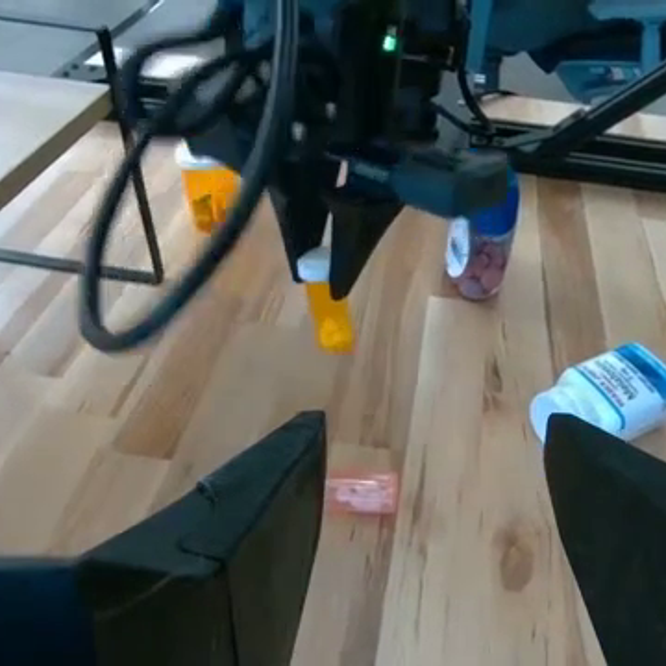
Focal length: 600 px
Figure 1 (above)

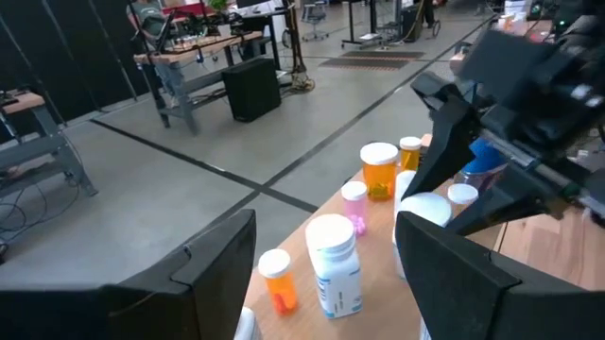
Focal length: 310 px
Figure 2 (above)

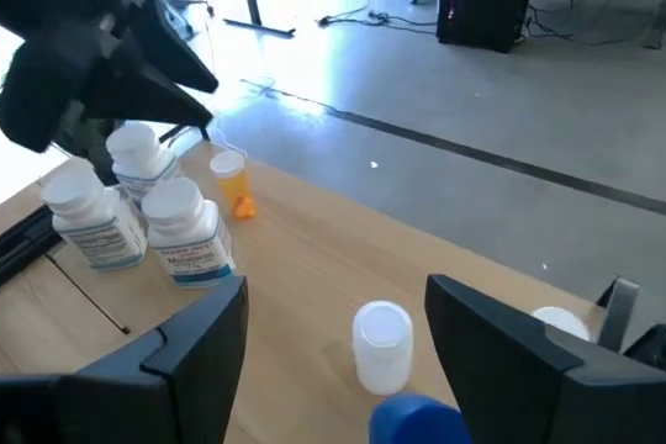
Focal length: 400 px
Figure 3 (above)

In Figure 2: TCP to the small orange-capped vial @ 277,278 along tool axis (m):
0.111
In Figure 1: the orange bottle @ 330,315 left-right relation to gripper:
left
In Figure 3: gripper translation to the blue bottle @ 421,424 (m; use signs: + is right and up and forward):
(0.033, -0.067, 0.018)
